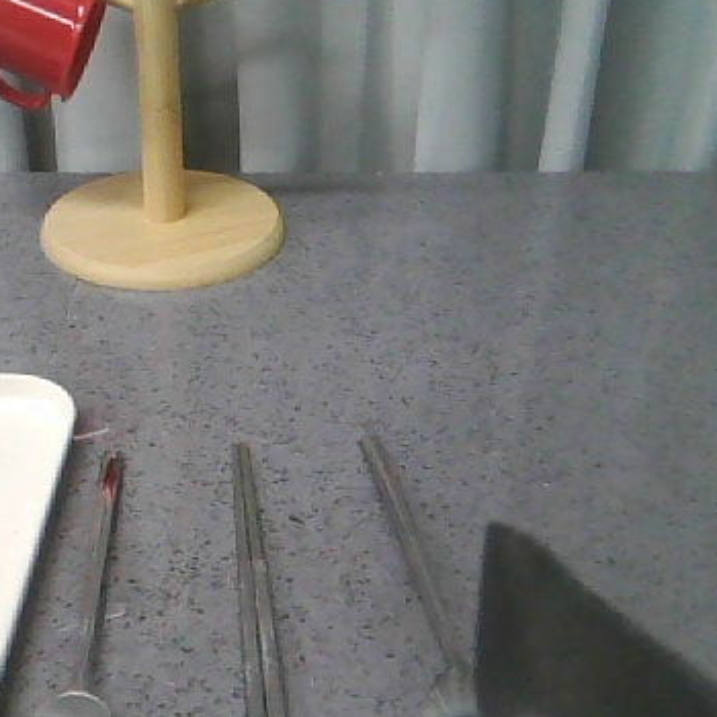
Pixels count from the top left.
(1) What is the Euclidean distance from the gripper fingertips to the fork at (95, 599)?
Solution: approx 26.4 centimeters
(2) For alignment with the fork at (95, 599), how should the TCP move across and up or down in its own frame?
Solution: It's 4.9 centimeters left and 14.1 centimeters down.
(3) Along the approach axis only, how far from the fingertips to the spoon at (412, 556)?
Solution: 23.6 centimeters forward.
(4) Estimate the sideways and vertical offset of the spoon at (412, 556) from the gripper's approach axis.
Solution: You'd move 7.0 centimeters right and 13.4 centimeters down.
